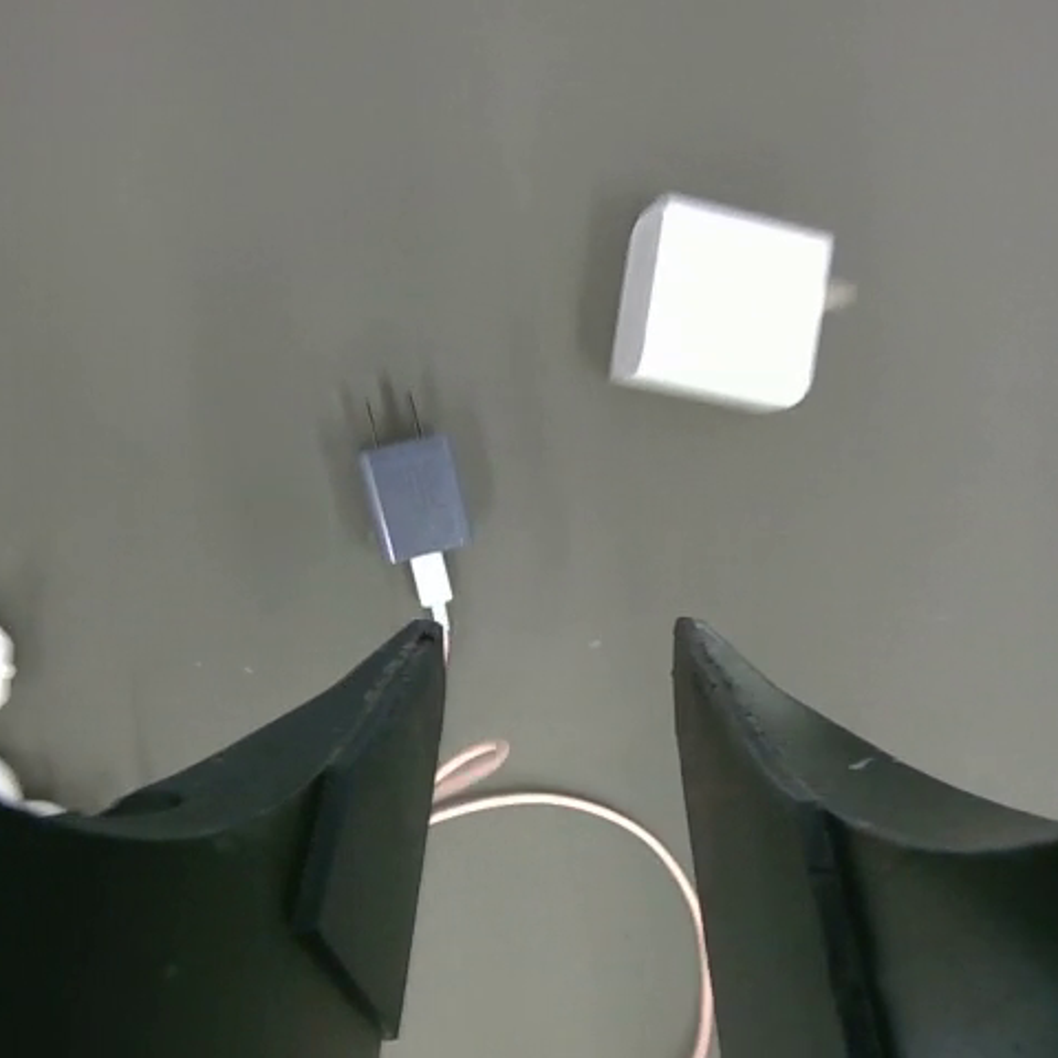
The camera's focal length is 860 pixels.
**is the small white adapter at x=728, y=296 thinner than 3cm across**
No

**I'd like the distance from the camera to the small white adapter at x=728, y=296.**
26.3cm

